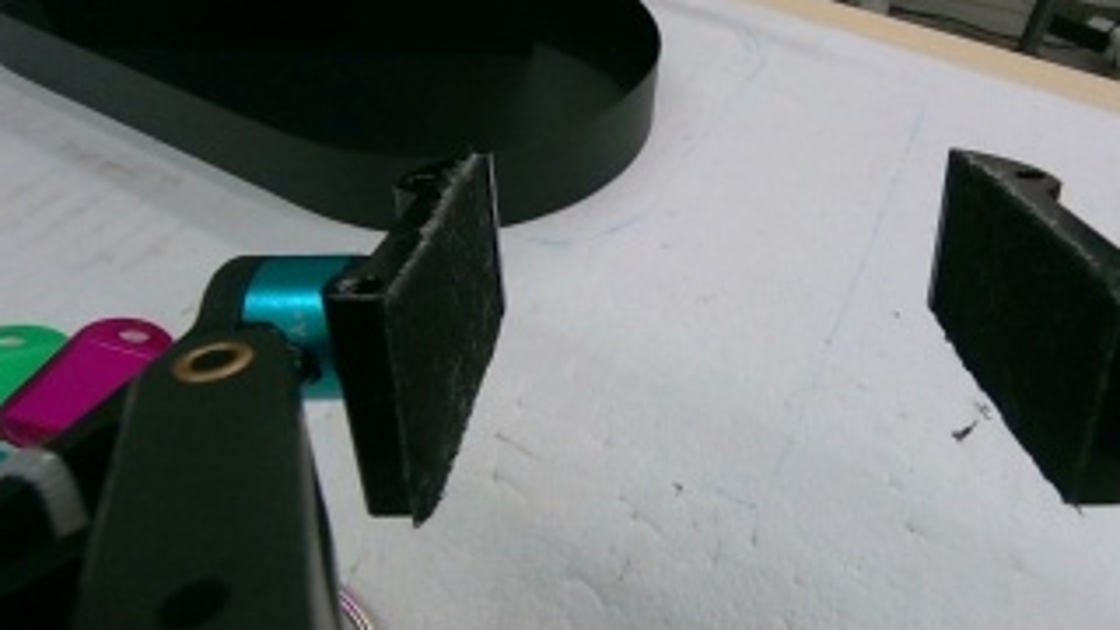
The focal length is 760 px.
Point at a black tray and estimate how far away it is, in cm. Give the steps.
Position in the image: (320, 120)
Edge pixels: (2, 60), (652, 102)
Size in pixels = sqrt((652 - 2)^2 + (102 - 60)^2) = 651 px
True size: about 24.1 cm
Distance = focal length * true size / size in pixels = 760 * 24.1 / 651 = 28.1 cm
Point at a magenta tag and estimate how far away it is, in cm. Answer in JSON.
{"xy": [92, 365], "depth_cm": 17.5}
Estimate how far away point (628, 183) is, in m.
0.265
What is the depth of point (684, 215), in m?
0.255
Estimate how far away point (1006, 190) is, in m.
0.092
